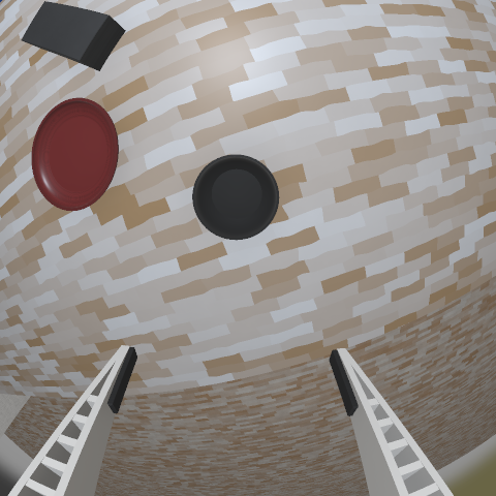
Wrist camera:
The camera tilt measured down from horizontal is 71°.
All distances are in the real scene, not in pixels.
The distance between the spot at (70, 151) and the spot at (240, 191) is 0.23 m.
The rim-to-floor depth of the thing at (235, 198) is 0.03 m.
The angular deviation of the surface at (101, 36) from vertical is 1°.
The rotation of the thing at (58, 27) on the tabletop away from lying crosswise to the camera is 33°.
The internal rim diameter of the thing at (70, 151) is 0.14 m.
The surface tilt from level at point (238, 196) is 0°.
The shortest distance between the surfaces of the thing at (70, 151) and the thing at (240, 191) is 0.10 m.
